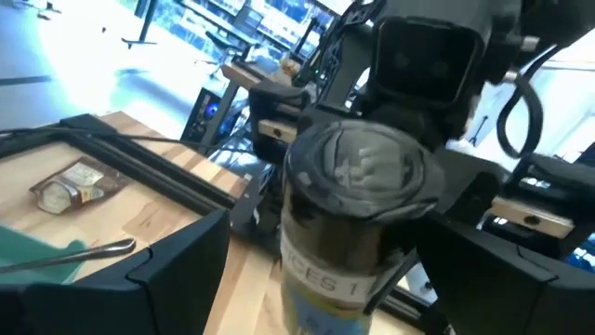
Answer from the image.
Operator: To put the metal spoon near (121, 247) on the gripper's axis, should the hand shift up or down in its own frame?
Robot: down
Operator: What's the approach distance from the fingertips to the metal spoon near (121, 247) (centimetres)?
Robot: 14.5
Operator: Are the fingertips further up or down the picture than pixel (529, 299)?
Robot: up
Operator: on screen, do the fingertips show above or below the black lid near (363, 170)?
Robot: below
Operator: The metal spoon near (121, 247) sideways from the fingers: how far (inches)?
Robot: 7.1 left
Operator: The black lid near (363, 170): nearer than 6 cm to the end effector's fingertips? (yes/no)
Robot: yes
